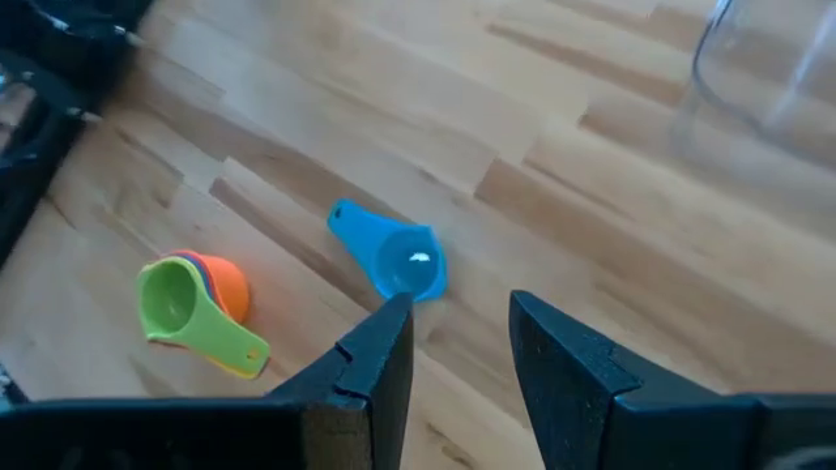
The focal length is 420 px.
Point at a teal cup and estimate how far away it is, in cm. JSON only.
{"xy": [399, 263], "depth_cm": 35.0}
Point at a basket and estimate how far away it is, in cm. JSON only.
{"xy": [771, 65], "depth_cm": 30.4}
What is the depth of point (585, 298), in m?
0.321
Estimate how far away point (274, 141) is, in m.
0.427
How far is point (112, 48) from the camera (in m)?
0.487
